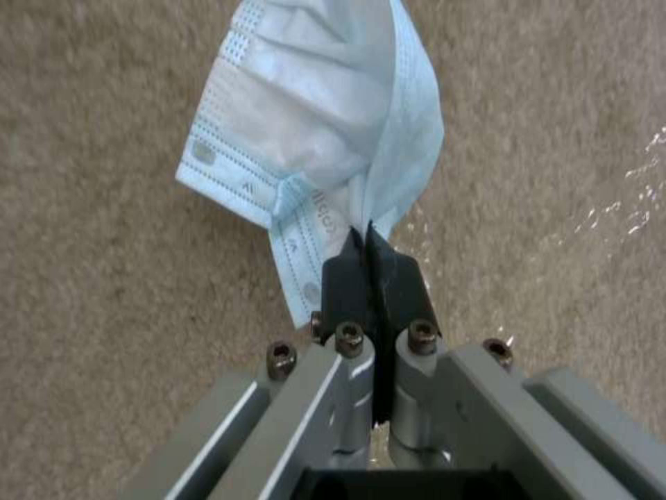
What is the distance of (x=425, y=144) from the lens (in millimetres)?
140

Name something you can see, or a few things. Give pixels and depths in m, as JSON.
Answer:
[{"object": "pale-blue face mask", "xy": [312, 139], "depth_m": 0.130}]

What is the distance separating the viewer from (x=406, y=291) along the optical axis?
10.7 centimetres

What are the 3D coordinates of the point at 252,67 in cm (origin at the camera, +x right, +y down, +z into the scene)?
(-2.9, -5.0, 12.2)

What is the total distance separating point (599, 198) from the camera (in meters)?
0.23

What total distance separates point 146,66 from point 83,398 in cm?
9.8

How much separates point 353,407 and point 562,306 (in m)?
0.19

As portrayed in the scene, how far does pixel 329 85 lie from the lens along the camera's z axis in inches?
5.01

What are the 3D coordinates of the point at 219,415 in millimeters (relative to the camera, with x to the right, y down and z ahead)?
(-24, 26, 70)

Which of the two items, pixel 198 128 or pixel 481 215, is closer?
pixel 198 128

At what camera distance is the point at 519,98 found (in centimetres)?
19.7

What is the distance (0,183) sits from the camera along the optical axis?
0.374ft

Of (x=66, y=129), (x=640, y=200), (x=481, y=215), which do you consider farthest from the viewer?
(x=640, y=200)

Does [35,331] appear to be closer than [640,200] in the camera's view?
Yes

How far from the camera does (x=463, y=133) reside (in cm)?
18.4

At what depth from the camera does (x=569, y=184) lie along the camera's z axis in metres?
0.22

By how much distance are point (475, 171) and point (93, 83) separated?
179 mm

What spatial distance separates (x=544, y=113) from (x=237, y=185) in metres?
0.19
